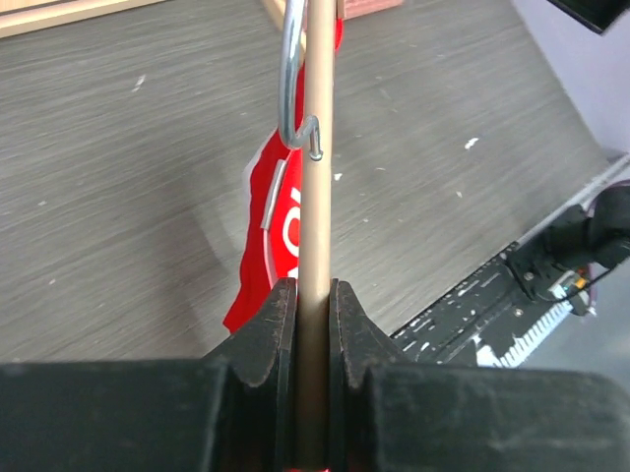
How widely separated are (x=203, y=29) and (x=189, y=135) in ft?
0.46

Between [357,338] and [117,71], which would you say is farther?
[117,71]

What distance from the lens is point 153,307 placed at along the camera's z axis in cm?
39.7

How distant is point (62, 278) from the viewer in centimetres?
37.4

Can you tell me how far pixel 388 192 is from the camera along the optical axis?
1.768ft

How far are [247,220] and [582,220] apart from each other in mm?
451

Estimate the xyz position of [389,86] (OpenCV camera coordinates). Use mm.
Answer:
(103, -207, 587)

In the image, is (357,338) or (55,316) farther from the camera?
(55,316)

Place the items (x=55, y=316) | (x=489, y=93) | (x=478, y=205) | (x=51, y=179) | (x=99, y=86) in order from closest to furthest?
1. (x=55, y=316)
2. (x=51, y=179)
3. (x=99, y=86)
4. (x=478, y=205)
5. (x=489, y=93)

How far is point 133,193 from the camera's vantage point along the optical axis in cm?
41.7

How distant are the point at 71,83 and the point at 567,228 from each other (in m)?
0.63

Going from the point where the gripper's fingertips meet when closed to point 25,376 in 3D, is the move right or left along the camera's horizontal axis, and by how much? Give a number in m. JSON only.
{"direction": "left", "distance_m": 0.020}

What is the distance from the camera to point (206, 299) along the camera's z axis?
41.8 cm

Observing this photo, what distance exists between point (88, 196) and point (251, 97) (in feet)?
0.69

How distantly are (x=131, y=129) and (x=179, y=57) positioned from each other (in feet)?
0.35

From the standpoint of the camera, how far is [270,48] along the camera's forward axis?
524 mm

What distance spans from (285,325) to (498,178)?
0.60 metres

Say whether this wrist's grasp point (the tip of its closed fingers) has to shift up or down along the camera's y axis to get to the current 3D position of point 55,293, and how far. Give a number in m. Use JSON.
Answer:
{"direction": "down", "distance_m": 0.032}

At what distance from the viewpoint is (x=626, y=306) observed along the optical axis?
0.66 metres

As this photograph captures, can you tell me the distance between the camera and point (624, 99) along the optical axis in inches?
29.33

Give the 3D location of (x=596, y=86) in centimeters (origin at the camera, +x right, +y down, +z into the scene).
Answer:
(51.4, -27.4, 77.1)

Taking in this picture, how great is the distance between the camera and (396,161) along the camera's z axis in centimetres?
55.8

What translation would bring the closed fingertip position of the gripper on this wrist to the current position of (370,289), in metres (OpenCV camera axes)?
(0.067, 0.043, 0.344)

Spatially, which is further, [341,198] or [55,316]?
[341,198]

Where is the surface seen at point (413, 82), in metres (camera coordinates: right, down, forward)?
(0.142, -0.220, 0.608)

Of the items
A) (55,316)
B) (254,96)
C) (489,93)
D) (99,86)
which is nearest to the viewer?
(55,316)

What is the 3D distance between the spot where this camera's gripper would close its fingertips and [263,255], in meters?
0.05
